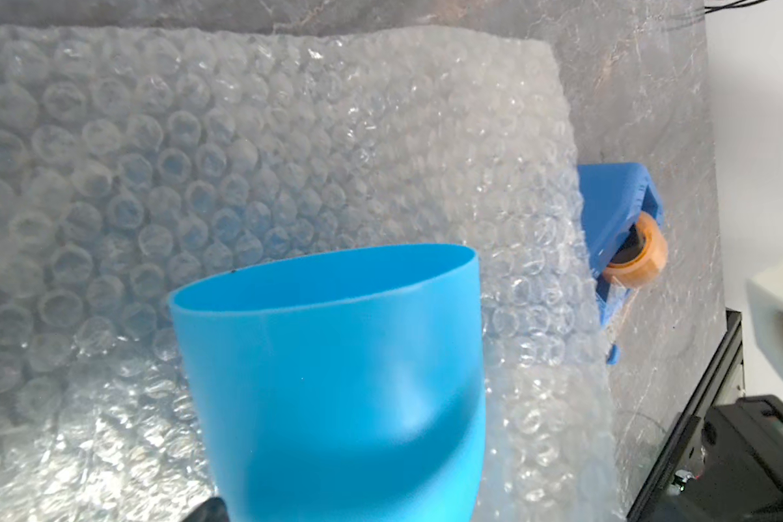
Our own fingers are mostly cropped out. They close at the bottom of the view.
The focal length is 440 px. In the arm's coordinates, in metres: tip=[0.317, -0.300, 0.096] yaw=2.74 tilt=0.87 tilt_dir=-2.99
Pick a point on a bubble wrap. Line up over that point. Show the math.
Bubble wrap: at (56, 171)
Where the gripper would land: (424, 498)
Error right in the image ≈ -0.054 m
Error up in the image ≈ 0.071 m
Image right, in the arm's axes = (cos(yaw), sin(yaw)) = (cos(2.74), sin(2.74)) = (-0.920, 0.391)
Image up, in the arm's axes = (-sin(yaw), cos(yaw)) = (-0.391, -0.920)
Move = error right × image right + error up × image up = -0.054 × (-0.920, 0.391) + 0.071 × (-0.391, -0.920) = (0.022, -0.086) m
New position = tip + move = (0.317, -0.300) + (0.022, -0.086) = (0.339, -0.386) m
Distance to move = √(0.022² + (-0.086)²) = 0.089 m
Already lined up (within 0.02 m)? 0.089 ≥ 0.02, so no
